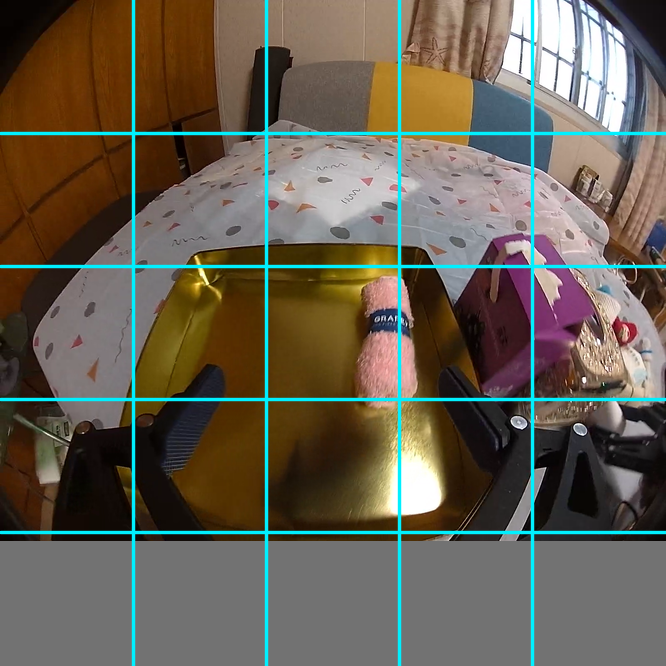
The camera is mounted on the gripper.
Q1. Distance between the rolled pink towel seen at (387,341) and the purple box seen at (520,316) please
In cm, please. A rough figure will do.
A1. around 11 centimetres

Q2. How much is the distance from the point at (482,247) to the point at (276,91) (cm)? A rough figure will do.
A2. around 103 centimetres

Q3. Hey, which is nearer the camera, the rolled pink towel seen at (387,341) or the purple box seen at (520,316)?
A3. the purple box

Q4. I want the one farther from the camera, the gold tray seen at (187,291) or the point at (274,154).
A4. the point at (274,154)

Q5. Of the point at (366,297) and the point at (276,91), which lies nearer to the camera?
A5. the point at (366,297)

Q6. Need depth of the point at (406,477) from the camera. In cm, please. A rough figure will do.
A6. around 16 centimetres

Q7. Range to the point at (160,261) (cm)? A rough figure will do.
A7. around 35 centimetres

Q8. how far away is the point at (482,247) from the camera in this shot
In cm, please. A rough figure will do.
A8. around 38 centimetres

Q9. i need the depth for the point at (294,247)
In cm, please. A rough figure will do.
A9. around 28 centimetres

